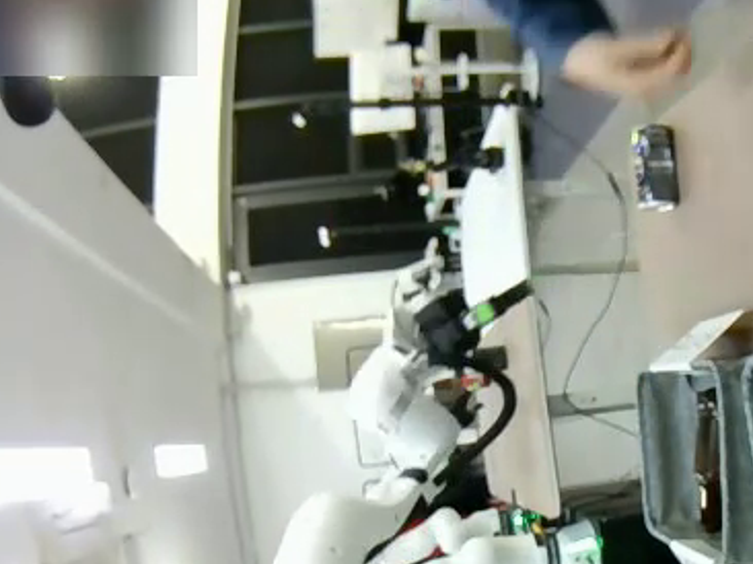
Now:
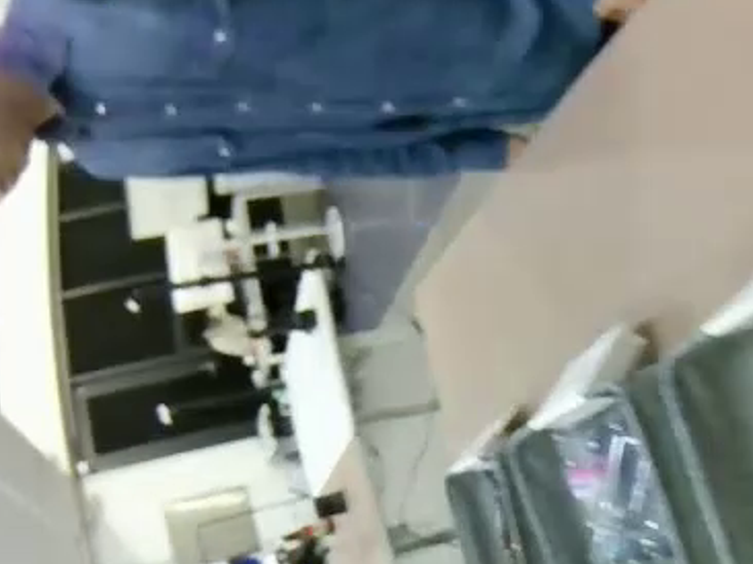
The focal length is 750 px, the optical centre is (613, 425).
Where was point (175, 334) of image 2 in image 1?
[349, 156]
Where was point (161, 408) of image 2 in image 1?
[322, 230]
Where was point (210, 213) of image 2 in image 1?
[400, 38]
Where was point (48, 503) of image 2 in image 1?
[193, 311]
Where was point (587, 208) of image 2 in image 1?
out of view
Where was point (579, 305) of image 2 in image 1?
out of view
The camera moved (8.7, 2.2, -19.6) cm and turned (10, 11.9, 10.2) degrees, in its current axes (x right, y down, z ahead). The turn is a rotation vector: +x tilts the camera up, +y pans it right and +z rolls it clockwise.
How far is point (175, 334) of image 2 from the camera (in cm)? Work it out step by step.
In image 1: (349, 156)
Lens distortion: too large to triangulate
Depth by eye ≈ 442.9 cm
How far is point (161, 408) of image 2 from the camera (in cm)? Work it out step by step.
In image 1: (322, 230)
Lens distortion: too large to triangulate
Depth by eye ≈ 423.5 cm
